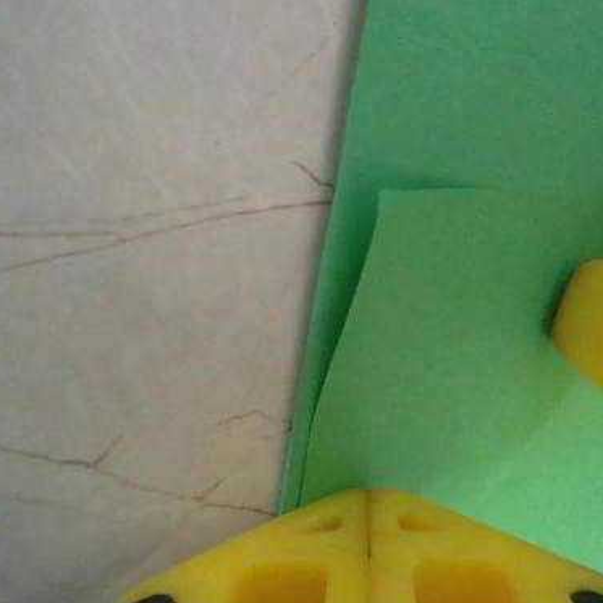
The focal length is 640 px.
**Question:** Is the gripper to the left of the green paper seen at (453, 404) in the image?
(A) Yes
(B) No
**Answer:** (A) Yes

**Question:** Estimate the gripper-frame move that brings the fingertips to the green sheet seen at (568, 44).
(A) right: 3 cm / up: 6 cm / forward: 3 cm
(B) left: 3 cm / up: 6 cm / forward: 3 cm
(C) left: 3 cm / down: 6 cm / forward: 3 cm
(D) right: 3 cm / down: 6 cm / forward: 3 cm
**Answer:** (A) right: 3 cm / up: 6 cm / forward: 3 cm

